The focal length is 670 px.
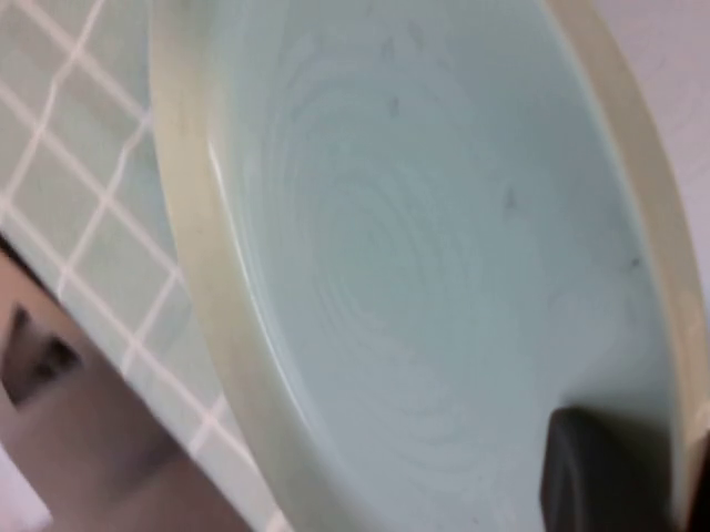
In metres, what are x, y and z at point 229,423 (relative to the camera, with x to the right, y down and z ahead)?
(-0.057, 0.073, 0.326)

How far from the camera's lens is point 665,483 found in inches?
4.06

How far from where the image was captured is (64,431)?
0.390 meters

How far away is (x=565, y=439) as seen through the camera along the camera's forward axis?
103mm

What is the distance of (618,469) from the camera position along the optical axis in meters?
0.091

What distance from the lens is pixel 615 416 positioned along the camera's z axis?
0.118 m

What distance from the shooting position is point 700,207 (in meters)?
0.227

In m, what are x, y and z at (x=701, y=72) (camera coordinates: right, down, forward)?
(0.117, -0.066, 0.222)

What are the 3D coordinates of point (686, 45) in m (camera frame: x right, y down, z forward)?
(0.113, -0.076, 0.224)

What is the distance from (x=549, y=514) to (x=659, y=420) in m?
0.024

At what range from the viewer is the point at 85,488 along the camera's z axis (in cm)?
38.9

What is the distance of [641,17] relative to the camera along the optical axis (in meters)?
0.228

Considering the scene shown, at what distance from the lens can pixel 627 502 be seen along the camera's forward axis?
8.3cm

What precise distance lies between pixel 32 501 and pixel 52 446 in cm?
4.3
